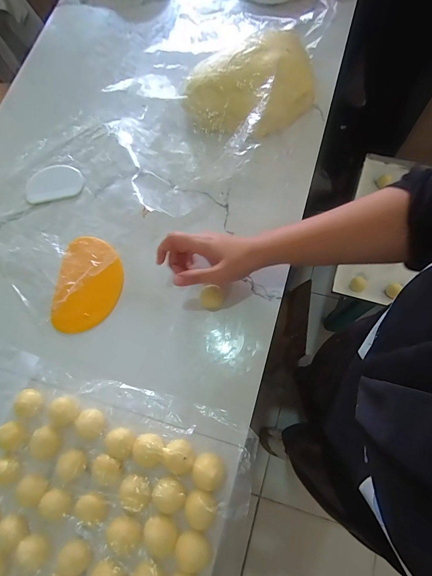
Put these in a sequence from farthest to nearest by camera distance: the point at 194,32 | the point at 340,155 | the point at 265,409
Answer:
the point at 340,155, the point at 265,409, the point at 194,32

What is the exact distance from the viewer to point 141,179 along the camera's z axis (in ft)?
1.646

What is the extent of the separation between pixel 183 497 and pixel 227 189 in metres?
0.439

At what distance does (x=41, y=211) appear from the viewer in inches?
20.76

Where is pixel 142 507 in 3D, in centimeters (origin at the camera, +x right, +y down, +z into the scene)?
(-8.6, 25.7, 33.1)

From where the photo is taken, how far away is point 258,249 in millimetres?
400

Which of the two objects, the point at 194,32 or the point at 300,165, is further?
the point at 194,32

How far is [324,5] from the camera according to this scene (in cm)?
61.4

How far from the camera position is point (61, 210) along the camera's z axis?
20.71 inches

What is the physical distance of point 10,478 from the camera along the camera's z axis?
0.350 m

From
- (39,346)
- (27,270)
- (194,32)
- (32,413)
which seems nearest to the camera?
(32,413)

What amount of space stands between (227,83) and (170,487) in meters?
0.577

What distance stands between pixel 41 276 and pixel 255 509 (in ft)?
3.304

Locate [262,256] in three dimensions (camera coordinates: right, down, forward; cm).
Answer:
(5.7, -3.6, 40.2)

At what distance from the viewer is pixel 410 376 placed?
18.3cm

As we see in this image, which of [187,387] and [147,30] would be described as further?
[147,30]

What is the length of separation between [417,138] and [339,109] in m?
0.280

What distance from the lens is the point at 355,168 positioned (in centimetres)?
123.5

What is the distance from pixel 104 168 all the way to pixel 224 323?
0.330m

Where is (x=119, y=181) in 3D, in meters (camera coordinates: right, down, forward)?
(-0.153, -0.162, 0.513)

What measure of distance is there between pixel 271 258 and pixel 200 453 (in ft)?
0.850

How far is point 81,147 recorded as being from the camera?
22.37 inches

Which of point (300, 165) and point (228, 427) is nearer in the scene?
point (228, 427)
